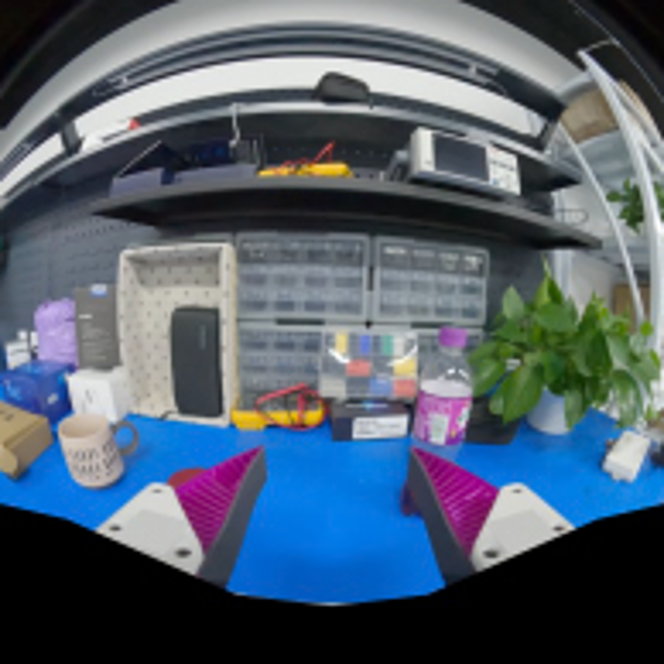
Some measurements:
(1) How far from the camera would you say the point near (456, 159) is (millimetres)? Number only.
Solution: 403
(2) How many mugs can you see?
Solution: Just one
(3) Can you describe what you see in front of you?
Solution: I see a blue work surface with a mug, a bottle, a leafy plant and various boxes on it, with storage drawers and dark shelving behind.
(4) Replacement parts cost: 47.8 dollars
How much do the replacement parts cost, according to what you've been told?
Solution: 47.8 dollars
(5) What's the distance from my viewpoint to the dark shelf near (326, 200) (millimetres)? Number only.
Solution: 539
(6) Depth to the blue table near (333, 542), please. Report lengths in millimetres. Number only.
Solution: 273
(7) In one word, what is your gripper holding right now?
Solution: Nothing
